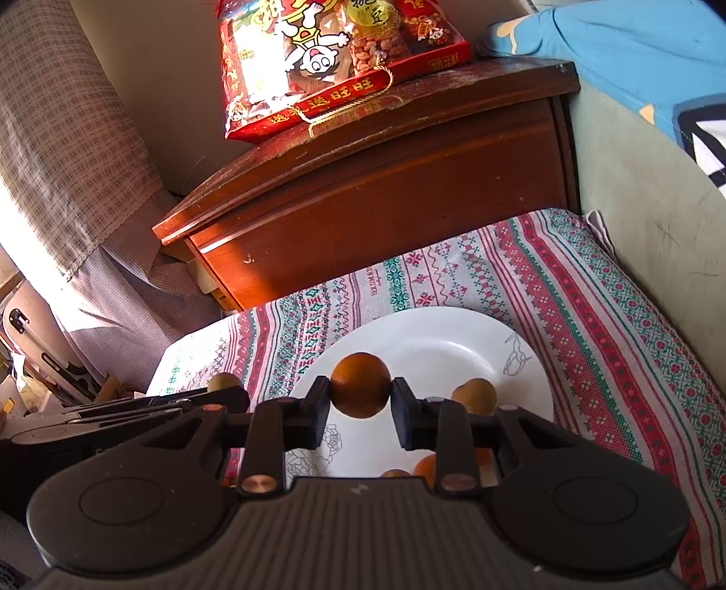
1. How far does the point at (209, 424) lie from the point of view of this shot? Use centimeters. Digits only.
7.7
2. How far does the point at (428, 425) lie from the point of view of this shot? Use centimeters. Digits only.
9.3
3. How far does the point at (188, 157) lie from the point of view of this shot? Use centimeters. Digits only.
70.5
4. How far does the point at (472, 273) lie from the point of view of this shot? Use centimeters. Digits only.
31.1
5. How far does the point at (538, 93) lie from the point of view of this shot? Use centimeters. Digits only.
22.7
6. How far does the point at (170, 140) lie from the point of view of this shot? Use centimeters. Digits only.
66.9
